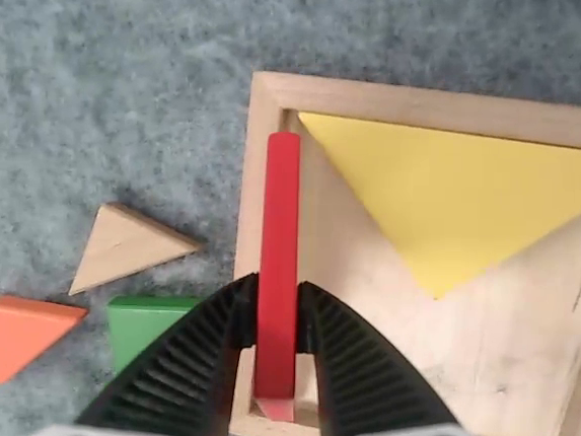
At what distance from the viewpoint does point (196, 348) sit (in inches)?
3.84

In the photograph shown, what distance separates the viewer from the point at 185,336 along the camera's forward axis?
0.330ft

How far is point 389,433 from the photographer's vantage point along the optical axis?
77 mm

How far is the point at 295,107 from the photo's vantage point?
0.466ft

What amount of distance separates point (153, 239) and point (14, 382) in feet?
0.363

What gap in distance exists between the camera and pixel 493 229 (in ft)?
0.444

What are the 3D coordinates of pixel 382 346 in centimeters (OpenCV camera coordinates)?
(2.0, 2.8, 9.9)

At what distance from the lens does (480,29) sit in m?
0.133

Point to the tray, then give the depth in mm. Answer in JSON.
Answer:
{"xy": [421, 105], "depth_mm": 133}

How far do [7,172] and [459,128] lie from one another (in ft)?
0.532

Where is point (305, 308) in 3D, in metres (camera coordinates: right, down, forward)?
(0.004, 0.022, 0.114)

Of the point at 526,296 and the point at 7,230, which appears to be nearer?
the point at 526,296

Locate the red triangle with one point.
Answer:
(280, 212)

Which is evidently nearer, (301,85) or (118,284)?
(301,85)

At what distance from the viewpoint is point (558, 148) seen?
125 millimetres

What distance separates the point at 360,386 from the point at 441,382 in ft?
0.273

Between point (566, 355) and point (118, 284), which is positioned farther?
point (118, 284)

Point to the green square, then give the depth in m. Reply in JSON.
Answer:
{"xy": [141, 321], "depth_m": 0.160}

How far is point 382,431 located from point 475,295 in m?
0.084

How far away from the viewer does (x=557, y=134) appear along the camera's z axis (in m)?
0.127
